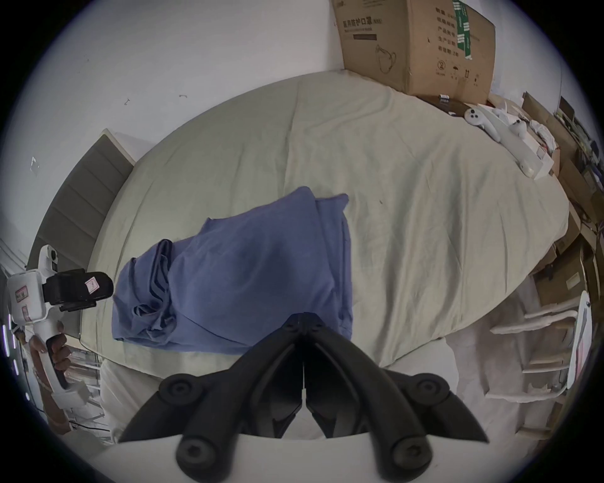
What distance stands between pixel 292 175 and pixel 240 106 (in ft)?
1.907

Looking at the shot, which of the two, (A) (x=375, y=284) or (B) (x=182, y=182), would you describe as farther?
(B) (x=182, y=182)

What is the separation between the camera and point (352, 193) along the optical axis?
23.6 centimetres

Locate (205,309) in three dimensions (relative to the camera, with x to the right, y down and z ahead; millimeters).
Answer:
(-118, 82, 188)

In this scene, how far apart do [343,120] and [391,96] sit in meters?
0.257

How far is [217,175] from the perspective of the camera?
33.3cm

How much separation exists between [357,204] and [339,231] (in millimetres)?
73

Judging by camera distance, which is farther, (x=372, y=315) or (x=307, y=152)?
(x=307, y=152)

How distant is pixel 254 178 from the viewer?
295 millimetres

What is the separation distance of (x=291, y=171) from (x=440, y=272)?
0.849 feet

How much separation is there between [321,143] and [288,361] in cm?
34.2

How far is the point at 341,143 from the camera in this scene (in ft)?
0.966

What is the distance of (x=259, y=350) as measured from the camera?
6.8 centimetres

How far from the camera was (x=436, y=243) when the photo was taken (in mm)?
176

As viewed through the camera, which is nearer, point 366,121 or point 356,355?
point 356,355

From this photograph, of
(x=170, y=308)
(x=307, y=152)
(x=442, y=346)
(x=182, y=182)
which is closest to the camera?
(x=442, y=346)

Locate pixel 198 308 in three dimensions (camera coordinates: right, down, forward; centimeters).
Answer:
(-12.7, 8.2, 18.8)

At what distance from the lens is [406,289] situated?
164 millimetres

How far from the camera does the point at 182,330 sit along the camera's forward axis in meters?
0.178

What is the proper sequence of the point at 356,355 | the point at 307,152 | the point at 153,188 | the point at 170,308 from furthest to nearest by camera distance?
the point at 153,188 > the point at 307,152 > the point at 170,308 > the point at 356,355

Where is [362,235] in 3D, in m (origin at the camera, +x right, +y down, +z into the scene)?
(0.072, -0.007, 0.205)

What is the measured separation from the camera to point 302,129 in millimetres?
344

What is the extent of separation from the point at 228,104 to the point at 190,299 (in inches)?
35.85
